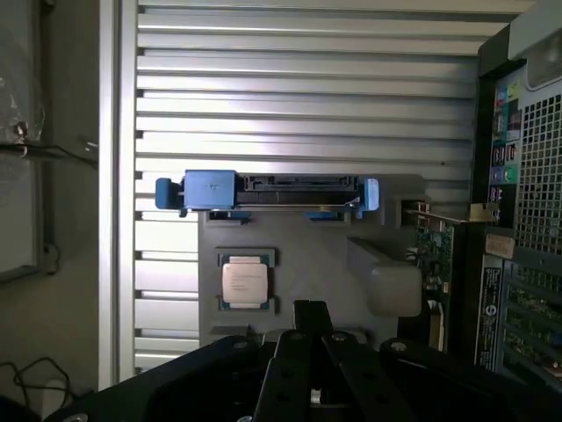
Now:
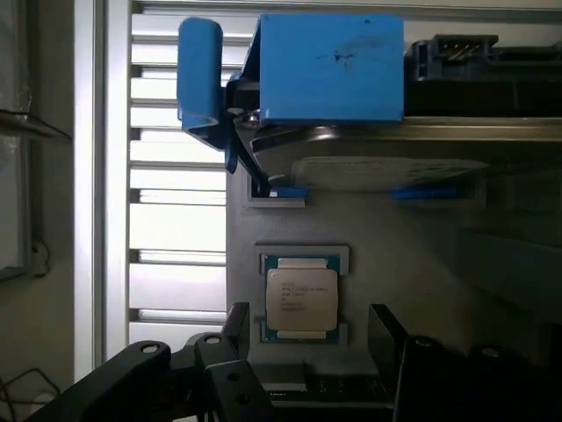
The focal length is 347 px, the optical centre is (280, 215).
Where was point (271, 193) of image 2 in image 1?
[226, 215]
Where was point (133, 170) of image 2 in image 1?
[137, 199]
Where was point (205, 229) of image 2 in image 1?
[185, 237]
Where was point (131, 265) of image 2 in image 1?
[136, 262]
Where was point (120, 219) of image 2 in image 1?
[129, 231]
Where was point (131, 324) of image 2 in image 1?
[136, 300]
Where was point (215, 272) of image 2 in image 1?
[191, 266]
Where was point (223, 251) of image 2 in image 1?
[196, 252]
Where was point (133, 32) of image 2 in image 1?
[137, 109]
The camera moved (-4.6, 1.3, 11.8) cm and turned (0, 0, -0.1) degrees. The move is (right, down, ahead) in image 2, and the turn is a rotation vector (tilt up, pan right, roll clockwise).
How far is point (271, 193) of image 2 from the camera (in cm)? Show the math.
In image 1: (226, 215)
Lens distortion: small
Without the rotation = (226, 215) rotated by (0, 0, 0.1) degrees = (226, 215)
Disparity in x = 226 - 271 = -45 px
Pixels from centre = 226 - 280 = -54 px
Depth = (focal length * move right - pixels from centre * move ahead) / disparity = (347 * (-4.6) - (-54) * 11.8) / (-45) = (-1596.2 - (-637.2)) / (-45) = -959 / (-45) = 21.3 cm
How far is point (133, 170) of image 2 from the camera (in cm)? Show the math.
In image 1: (137, 199)
Lens distortion: small
Without the rotation = (137, 199) rotated by (0, 0, 0.1) degrees = (137, 199)
Disparity in y = 199 - 170 = 29 px
Pixels from centre = 199 - 215 = -16 px
Depth = (focal length * move down - pixels from centre * move ahead) / disparity = (347 * 1.3 - (-16) * 11.8) / 29 = (451.1 - (-188.8)) / 29 = 639.9 / 29 = 22.1 cm
